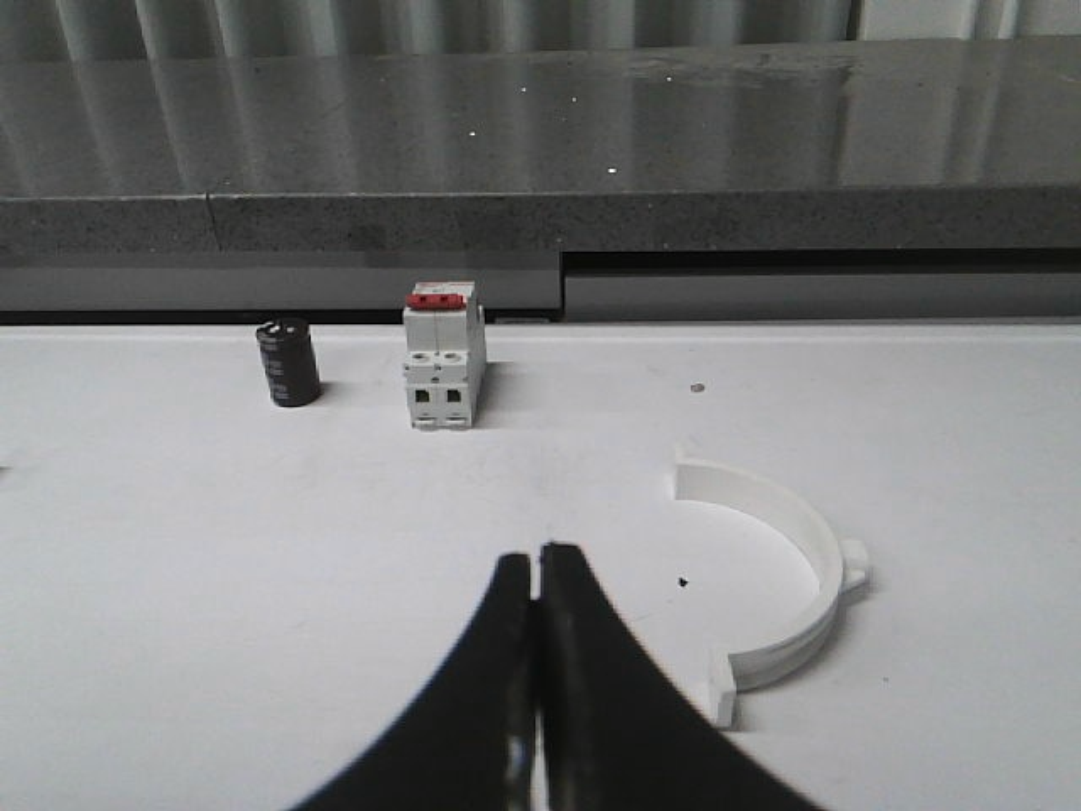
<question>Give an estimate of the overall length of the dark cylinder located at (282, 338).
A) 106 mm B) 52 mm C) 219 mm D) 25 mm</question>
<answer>B)</answer>
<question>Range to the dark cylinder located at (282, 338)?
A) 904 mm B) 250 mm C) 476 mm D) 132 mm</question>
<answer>C)</answer>
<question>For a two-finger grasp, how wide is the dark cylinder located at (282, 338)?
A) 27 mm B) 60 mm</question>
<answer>A)</answer>
